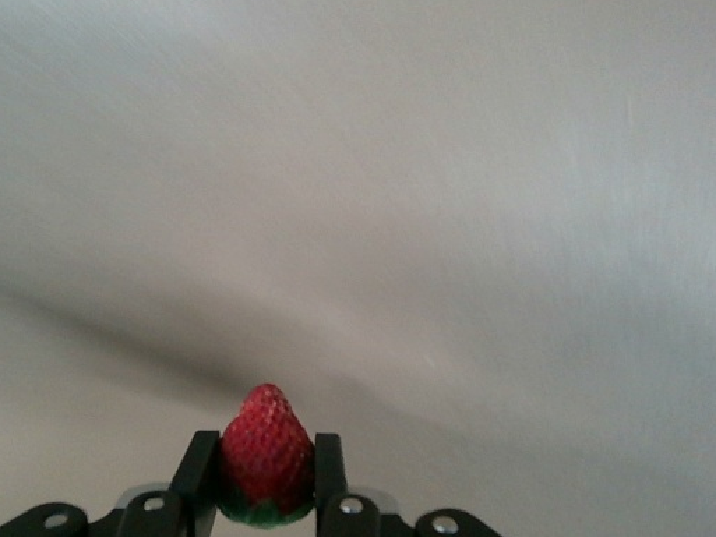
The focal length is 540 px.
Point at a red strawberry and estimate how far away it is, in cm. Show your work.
Position in the image: (267, 445)
Edges: (265, 384), (265, 527)
Span in pixels = 527 - 384 = 143 px
Actual span ~ 4.0 cm
Distance from the camera = focal length * actual span / span in pixels = 540 * 4.0 / 143 = 15.1 cm
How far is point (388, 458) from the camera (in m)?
0.207
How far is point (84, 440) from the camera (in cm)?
21.3
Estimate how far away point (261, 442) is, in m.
0.147
